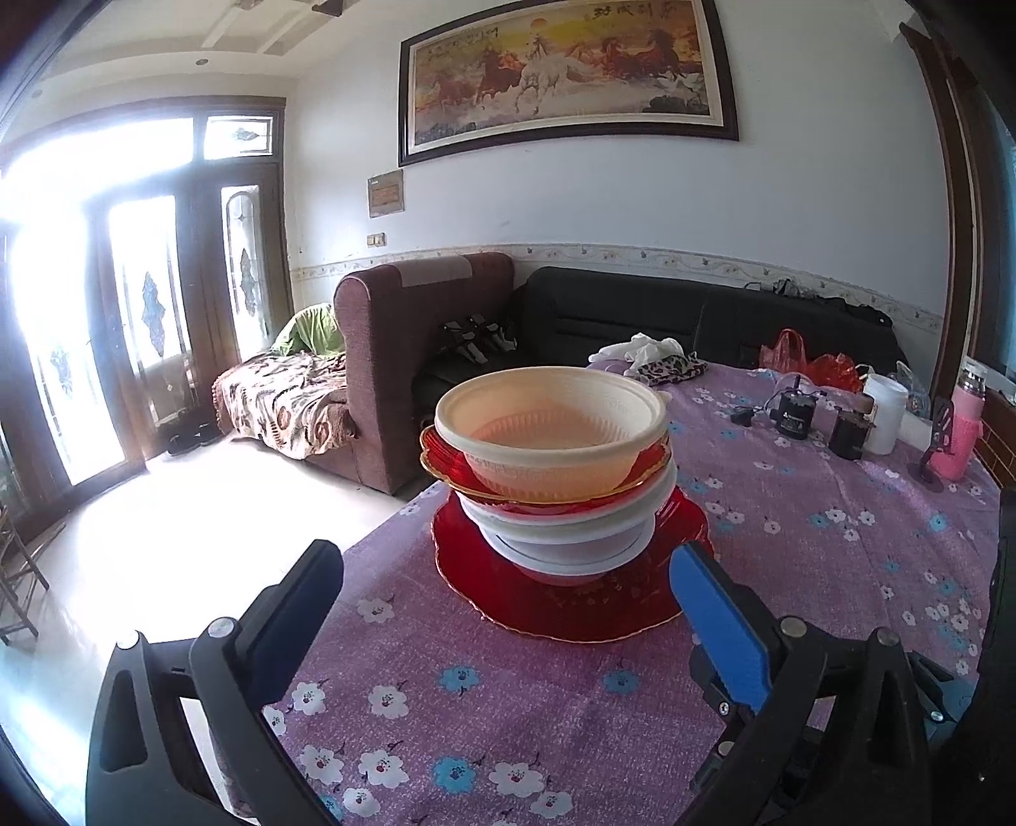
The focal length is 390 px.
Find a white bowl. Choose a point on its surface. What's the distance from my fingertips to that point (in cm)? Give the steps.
Where the fingertips would meet: pixel (506, 529), depth ≈ 13.1 cm
White bowl: pixel (541, 434), depth ≈ 30.4 cm
Ahead = object depth − fingertip depth = 30.4 − 13.1 = 17.3 cm
Right of the fingertips ≈ 2.7 cm
Down from the fingertips ≈ -3.0 cm
Distance = √(ahead² + right² + down²) = √(17.3² + 2.7² + (-3.0)²) = 17.8 cm
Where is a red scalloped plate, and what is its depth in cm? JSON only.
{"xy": [446, 462], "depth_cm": 23.1}
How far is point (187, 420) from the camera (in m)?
2.132
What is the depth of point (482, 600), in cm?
21.5
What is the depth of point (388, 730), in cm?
16.1
